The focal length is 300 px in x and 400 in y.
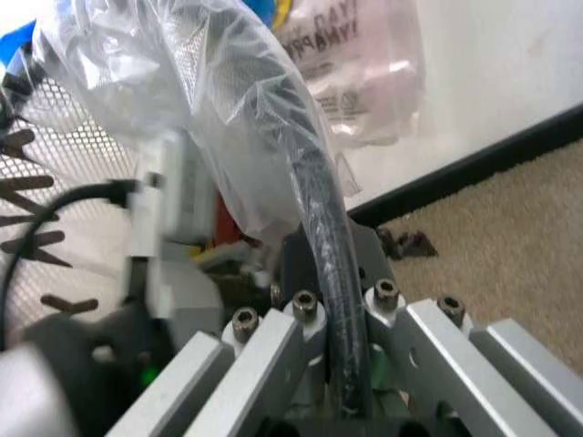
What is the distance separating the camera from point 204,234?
0.15 metres

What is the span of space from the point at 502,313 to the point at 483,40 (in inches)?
10.84

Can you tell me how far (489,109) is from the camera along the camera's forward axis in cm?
44.1

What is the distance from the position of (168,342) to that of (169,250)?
0.03 meters

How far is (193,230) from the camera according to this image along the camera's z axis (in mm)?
150

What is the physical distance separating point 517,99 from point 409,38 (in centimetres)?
25.9

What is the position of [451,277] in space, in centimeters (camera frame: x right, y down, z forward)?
(25.0, 6.6, 45.0)

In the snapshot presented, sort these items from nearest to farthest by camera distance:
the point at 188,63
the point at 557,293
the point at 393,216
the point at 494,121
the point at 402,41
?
1. the point at 188,63
2. the point at 402,41
3. the point at 557,293
4. the point at 494,121
5. the point at 393,216

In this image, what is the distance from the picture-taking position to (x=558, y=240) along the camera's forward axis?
1.336 feet

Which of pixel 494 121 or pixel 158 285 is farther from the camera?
pixel 494 121

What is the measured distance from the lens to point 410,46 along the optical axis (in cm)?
29.7

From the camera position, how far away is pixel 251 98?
114 mm

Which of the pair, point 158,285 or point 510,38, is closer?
point 158,285

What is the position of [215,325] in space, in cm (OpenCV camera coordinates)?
(-3.7, 4.0, 14.9)

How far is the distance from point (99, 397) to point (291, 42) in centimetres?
32.5

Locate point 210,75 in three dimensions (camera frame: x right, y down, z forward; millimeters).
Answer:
(-31, -43, 117)

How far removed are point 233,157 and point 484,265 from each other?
44.8 centimetres

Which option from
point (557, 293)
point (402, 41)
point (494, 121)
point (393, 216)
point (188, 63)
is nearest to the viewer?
point (188, 63)

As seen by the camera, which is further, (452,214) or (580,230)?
(452,214)

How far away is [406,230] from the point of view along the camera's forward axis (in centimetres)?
52.2

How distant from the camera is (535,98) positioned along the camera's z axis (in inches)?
17.03

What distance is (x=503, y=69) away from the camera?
0.41m

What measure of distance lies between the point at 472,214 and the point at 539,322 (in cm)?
15.3
